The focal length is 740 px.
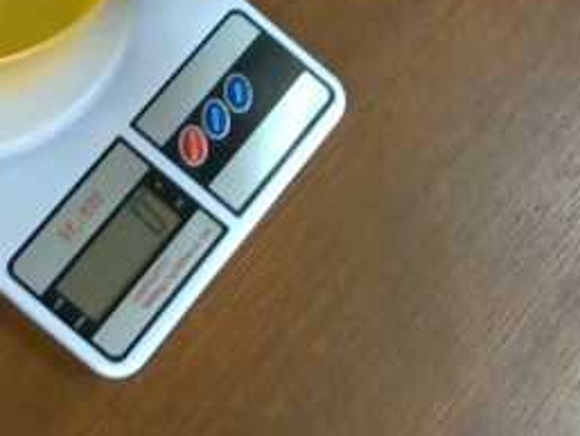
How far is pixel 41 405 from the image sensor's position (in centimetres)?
26.6

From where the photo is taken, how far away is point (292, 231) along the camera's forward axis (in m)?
0.308

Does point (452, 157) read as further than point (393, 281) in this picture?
Yes

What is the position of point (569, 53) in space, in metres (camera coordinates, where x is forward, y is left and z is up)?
(0.360, -0.121, 0.073)

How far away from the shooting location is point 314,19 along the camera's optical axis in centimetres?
33.5

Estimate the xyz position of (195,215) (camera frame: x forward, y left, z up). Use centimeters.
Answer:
(28.2, 3.7, 0.1)

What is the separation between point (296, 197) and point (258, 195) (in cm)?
2.5

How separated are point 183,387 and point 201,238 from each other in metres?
0.058

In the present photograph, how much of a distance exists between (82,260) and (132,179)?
0.120ft

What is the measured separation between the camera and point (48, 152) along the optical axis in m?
0.267

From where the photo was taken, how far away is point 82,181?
0.882 feet

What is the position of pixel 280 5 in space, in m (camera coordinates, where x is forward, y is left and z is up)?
(0.333, 0.005, 0.094)

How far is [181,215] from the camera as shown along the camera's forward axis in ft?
0.919

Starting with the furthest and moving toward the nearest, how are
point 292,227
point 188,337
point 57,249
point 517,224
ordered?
1. point 517,224
2. point 292,227
3. point 188,337
4. point 57,249

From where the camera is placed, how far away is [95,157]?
0.272 metres

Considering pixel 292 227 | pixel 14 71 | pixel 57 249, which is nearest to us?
pixel 14 71

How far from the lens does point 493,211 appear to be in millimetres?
331

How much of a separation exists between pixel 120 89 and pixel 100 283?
76 millimetres

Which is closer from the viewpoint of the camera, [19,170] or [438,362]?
[19,170]

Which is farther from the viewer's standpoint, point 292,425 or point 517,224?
point 517,224

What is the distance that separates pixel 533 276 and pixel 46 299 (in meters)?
0.199

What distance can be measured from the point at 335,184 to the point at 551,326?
0.104 m

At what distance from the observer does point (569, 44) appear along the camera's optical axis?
1.187ft
